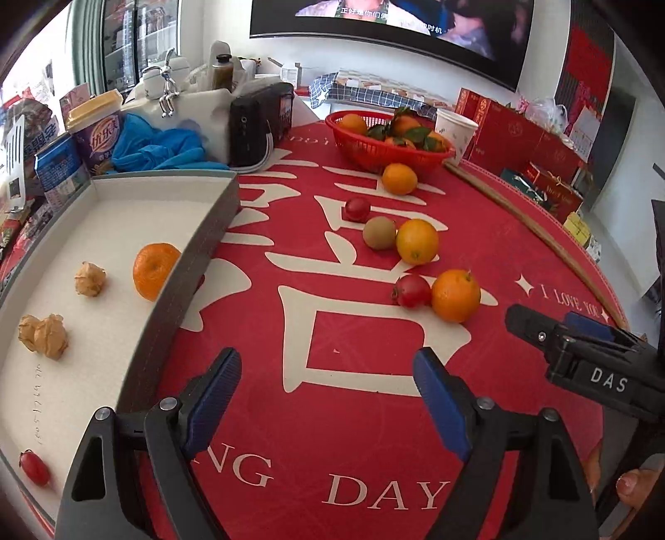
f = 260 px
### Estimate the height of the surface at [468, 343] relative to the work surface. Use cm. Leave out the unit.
0.0

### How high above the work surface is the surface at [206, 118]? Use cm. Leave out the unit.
6.7

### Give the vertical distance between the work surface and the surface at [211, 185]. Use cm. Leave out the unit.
2.3

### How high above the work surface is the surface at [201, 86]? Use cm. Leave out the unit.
10.4

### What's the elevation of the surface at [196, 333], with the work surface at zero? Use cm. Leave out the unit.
0.0

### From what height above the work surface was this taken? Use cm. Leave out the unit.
13.2

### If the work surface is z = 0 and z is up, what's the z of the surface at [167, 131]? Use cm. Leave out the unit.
5.8

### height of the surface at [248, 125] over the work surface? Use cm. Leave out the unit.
5.5

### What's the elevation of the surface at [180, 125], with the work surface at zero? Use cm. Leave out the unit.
6.1

